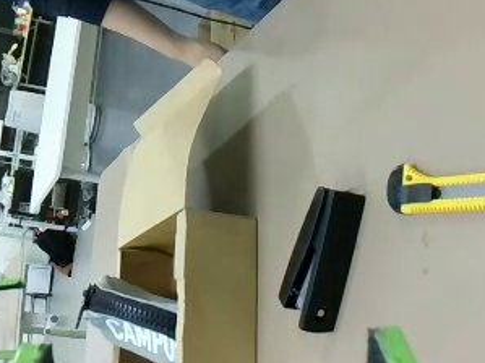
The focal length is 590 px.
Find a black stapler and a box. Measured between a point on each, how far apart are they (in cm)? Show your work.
Black stapler: at (321, 256), depth ≈ 46.6 cm
Box: at (192, 256), depth ≈ 59.3 cm
Difference across the image ≈ 10.5 cm
Depth difference = 59.3 − 46.6 = 12.7 cm
Distance = √(difference across the image² + depth difference²) = √(10.5² + 12.7²) = 16.5 cm
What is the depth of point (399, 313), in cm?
41.1
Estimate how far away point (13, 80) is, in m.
5.828
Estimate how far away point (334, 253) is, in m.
0.469
